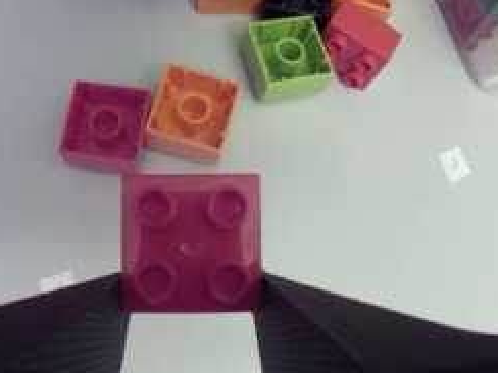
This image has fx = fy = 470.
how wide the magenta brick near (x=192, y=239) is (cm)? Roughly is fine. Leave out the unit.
3
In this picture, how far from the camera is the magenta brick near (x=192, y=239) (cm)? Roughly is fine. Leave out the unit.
10
